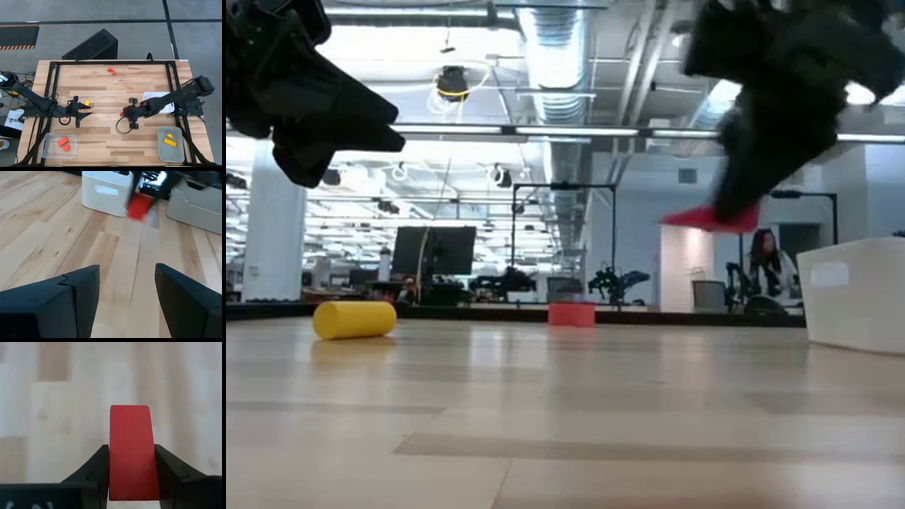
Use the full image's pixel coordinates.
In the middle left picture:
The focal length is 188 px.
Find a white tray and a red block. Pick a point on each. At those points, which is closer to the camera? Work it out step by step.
White tray: at (107, 185), depth ≈ 43.5 cm
Red block: at (139, 207), depth ≈ 31.5 cm
Compare the depths: 31.5 < 43.5
Closer: red block
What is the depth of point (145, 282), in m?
0.32
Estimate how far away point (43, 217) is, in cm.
40.7
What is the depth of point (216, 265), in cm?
39.7
